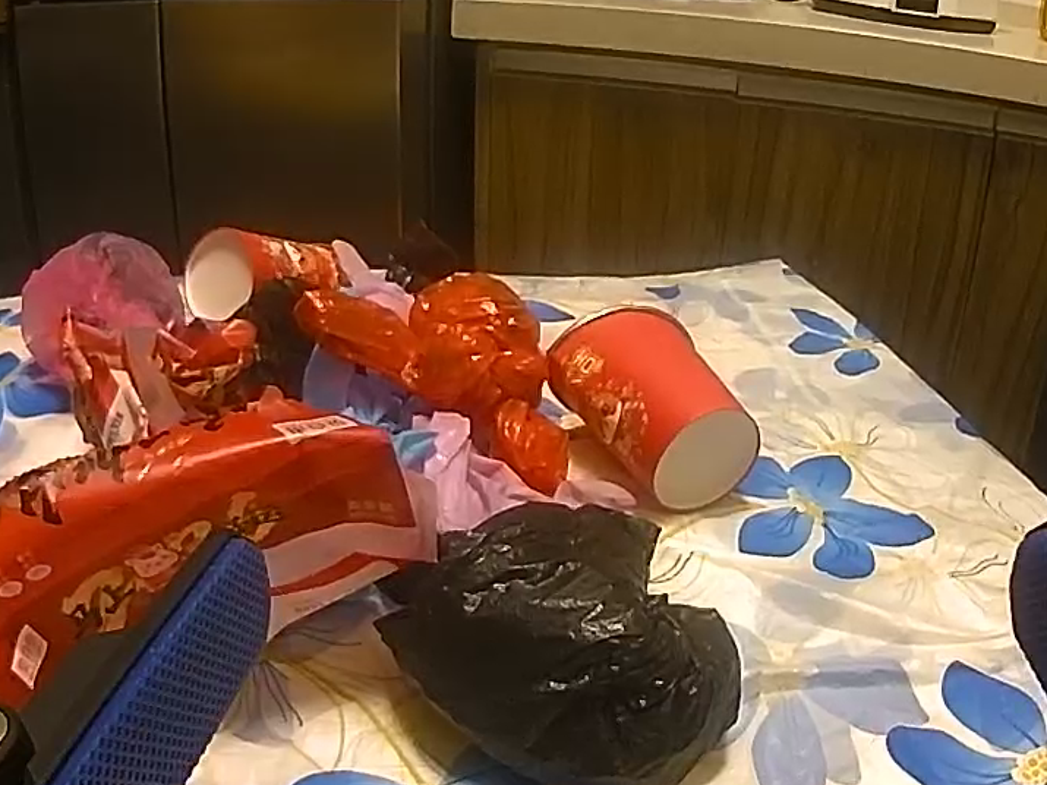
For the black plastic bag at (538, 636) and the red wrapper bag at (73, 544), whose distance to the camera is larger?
black plastic bag

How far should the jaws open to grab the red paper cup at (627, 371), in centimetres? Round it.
6

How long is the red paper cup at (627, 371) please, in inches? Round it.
4

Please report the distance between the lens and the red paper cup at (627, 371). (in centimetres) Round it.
39

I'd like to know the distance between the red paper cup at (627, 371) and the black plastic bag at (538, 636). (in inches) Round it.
6

